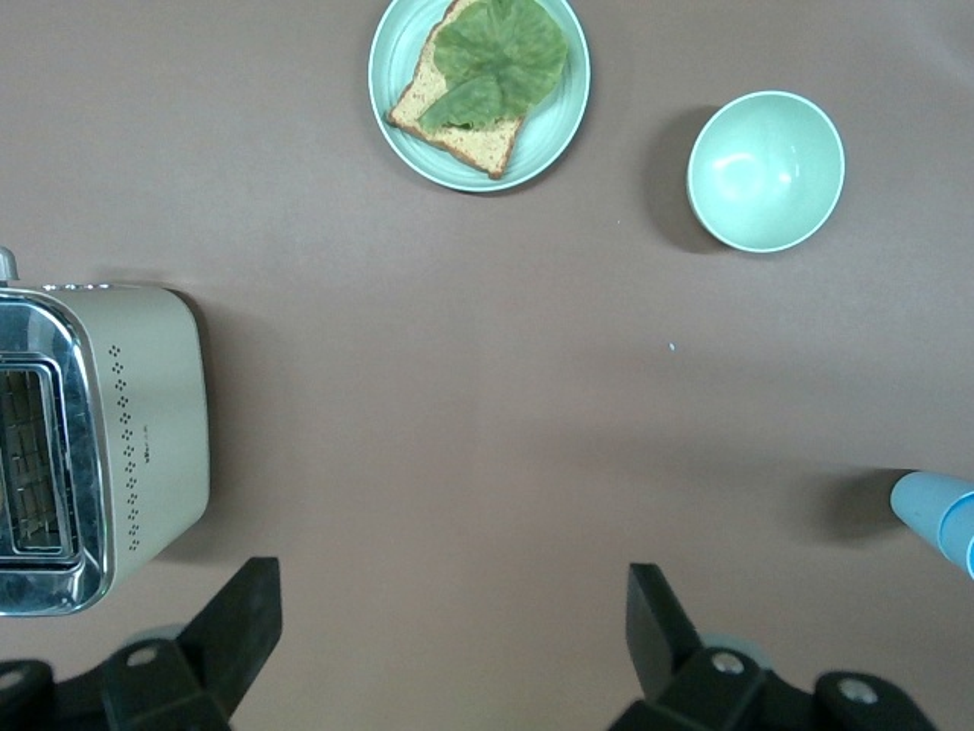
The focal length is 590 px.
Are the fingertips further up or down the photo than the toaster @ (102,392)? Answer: Down.
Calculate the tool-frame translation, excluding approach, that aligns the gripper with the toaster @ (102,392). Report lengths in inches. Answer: Left by 10.9 inches / up by 0.9 inches.
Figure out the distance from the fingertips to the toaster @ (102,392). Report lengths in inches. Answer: 15.3 inches.
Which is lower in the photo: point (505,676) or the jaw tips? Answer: Point (505,676).
